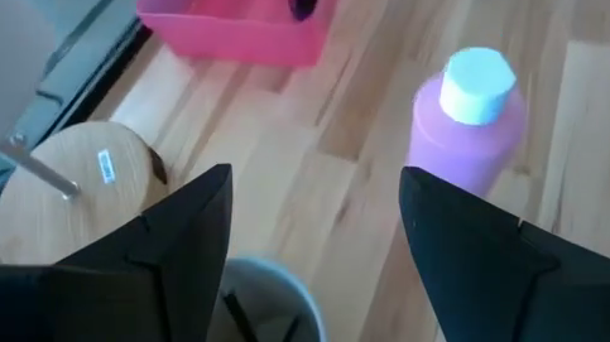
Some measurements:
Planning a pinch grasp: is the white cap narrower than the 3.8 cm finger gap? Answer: Yes.
